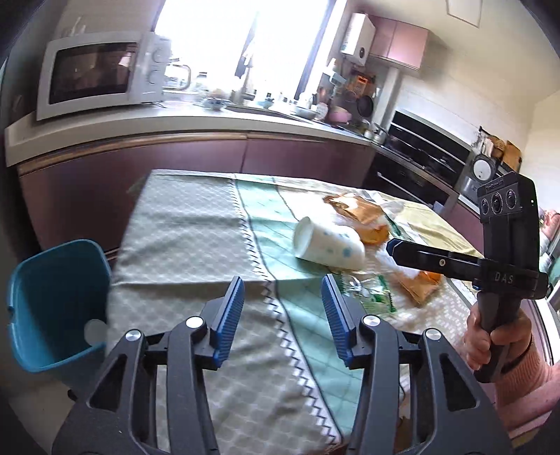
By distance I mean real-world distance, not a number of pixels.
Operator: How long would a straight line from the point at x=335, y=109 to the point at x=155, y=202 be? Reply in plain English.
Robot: roughly 2.022 metres
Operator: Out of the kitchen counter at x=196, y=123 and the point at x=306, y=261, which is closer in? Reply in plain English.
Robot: The point at x=306, y=261 is the nearer one.
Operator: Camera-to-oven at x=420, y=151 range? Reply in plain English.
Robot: I'd estimate 1.581 metres.
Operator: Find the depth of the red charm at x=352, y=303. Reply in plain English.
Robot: There isn't a red charm in this view.
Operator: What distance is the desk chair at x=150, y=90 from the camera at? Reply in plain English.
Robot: I can't find the desk chair in this picture.
